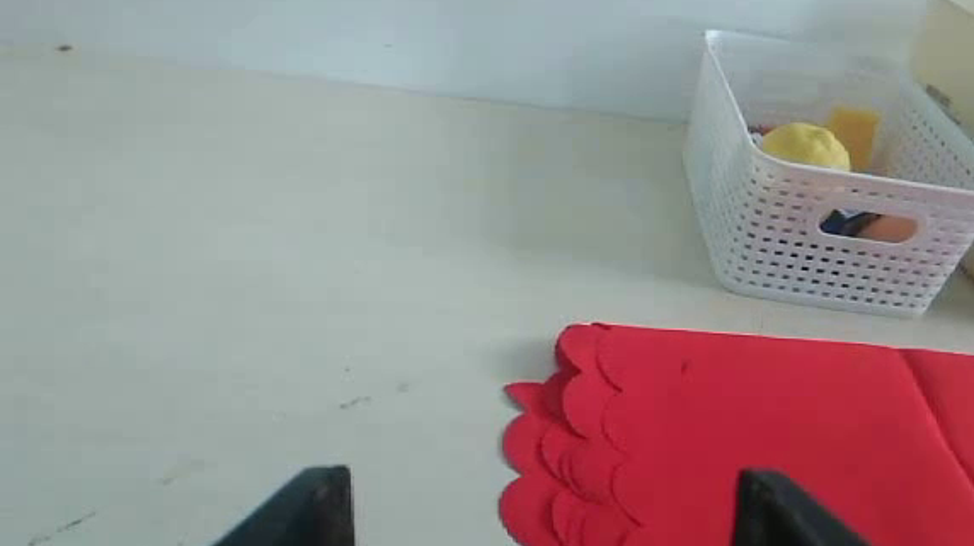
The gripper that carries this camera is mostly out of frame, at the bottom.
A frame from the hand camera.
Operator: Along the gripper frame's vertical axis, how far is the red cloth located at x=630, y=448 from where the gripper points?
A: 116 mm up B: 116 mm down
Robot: B
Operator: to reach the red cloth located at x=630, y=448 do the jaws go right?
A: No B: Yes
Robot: B
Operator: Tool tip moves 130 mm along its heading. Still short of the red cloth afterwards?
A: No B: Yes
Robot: B
